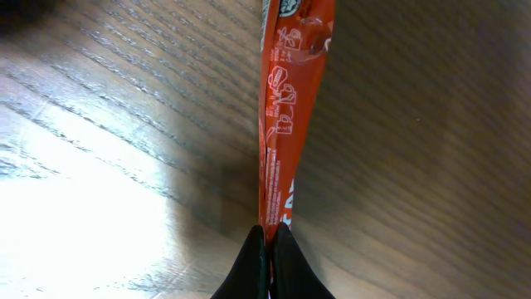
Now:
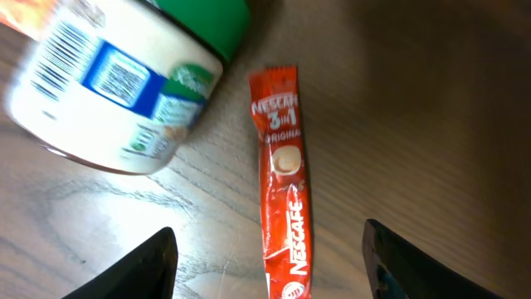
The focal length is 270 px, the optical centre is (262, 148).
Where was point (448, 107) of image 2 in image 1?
[472, 24]
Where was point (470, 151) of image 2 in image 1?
[492, 93]
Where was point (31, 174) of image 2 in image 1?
out of view
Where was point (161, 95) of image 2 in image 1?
out of view
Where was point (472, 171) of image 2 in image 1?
[490, 122]
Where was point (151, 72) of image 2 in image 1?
out of view
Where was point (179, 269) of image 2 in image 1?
[40, 288]
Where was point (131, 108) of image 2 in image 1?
out of view
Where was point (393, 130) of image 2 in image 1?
[397, 55]
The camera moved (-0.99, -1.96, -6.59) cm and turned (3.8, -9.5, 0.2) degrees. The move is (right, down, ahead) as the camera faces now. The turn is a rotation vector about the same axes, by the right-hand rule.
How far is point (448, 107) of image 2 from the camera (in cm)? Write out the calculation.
In image 1: (472, 24)
Lens distortion: small
Without the rotation = (472, 24) rotated by (-3.8, 9.5, -0.2) degrees = (546, 26)
Shift in x = 546 − 448 = 98 px
Pixels from centre = 546 − 262 = 284 px
Depth = (focal length × move right − pixels from centre × move ahead) ÷ shift = (270 × (-0.99) − 284 × (-6.59)) ÷ 98 = (-267.3 − (-1871.56)) ÷ 98 = 1604.26 ÷ 98 = 16.4 cm
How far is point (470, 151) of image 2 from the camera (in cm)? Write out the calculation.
In image 1: (492, 93)
Lens distortion: small
Without the rotation = (492, 93) rotated by (-3.8, 9.5, -0.2) degrees = (579, 102)
Shift in x = 579 − 470 = 109 px
Pixels from centre = 579 − 262 = 317 px
Depth = (focal length × move right − pixels from centre × move ahead) ÷ shift = (270 × (-0.99) − 317 × (-6.59)) ÷ 109 = (-267.3 − (-2089.03)) ÷ 109 = 1821.73 ÷ 109 = 16.7 cm
